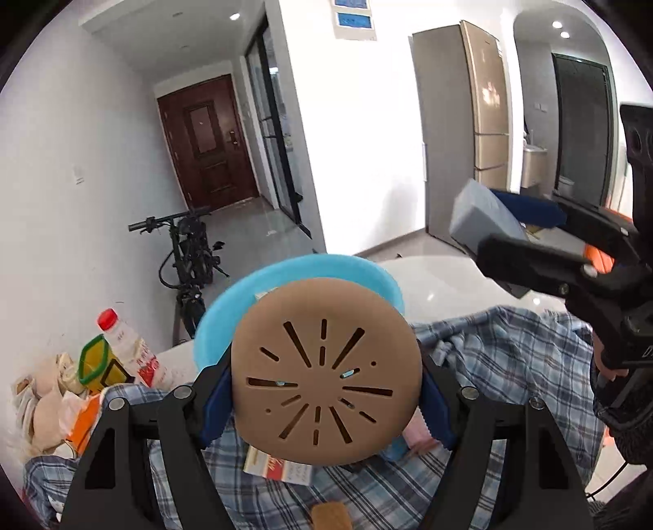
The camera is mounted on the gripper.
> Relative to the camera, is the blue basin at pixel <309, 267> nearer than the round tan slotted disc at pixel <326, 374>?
No
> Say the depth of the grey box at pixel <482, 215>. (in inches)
About 3.2in
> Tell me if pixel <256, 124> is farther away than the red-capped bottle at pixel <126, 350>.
Yes
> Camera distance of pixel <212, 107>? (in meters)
About 2.874m
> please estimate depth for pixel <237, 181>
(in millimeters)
About 3676mm
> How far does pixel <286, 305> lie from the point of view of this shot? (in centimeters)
About 8.9cm
